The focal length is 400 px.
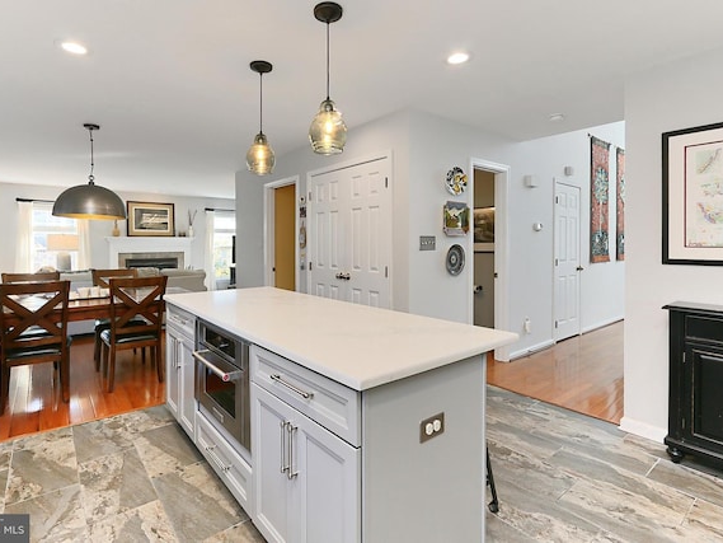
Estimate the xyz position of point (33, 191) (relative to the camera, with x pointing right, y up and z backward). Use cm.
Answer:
(-628, 153, -742)

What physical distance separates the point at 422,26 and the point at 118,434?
3.04m

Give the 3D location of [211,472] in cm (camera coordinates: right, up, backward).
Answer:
(-81, -108, -212)

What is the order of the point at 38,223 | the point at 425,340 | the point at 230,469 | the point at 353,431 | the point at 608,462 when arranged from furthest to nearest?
1. the point at 38,223
2. the point at 608,462
3. the point at 230,469
4. the point at 425,340
5. the point at 353,431

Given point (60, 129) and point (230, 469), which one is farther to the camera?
point (60, 129)

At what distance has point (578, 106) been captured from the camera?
130 inches

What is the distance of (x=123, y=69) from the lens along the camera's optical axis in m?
2.53

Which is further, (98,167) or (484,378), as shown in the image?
(98,167)

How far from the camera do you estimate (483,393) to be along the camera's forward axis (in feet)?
4.85

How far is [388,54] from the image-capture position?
2.39m

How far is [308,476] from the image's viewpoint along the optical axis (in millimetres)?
1289

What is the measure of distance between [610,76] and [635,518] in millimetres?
2626

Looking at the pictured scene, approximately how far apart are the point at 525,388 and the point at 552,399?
0.26 metres

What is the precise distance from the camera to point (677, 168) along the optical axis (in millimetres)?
2431

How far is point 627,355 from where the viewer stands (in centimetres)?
273

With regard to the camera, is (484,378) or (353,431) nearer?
(353,431)

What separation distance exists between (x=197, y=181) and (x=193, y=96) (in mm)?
4352

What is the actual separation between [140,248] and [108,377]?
5838 millimetres

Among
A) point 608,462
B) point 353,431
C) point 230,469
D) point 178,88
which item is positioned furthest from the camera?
point 178,88

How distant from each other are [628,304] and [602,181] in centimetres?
381

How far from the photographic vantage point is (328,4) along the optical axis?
1.87 metres

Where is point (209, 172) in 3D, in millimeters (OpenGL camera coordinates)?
(-2388, 1549, -6148)

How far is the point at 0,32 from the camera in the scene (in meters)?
2.07
